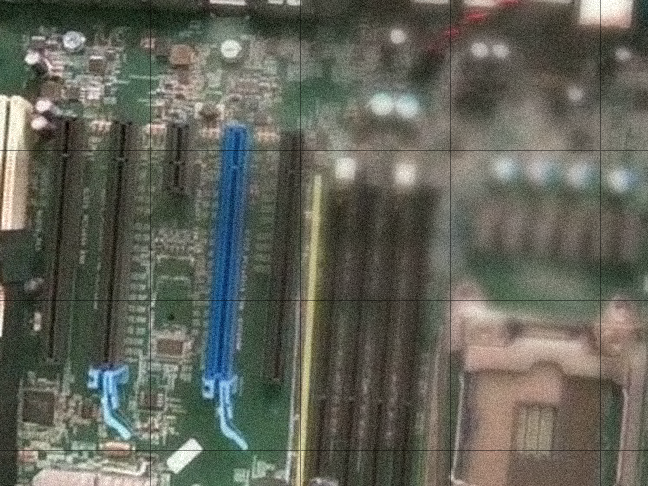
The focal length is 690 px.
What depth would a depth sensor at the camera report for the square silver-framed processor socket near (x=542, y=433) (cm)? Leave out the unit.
25.5

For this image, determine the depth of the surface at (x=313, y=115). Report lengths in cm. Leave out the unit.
25.5

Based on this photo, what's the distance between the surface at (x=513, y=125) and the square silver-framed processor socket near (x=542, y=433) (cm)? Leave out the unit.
11.3

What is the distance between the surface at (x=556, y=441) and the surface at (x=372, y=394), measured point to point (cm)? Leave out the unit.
6.8

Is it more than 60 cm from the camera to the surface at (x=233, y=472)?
Nope.

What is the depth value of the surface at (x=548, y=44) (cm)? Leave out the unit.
25.7

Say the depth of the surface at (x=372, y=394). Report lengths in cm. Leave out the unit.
24.9

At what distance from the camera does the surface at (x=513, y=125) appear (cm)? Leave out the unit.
26.0

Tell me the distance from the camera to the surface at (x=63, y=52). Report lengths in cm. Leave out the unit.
25.0

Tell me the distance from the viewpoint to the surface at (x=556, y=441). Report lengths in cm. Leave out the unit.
25.3

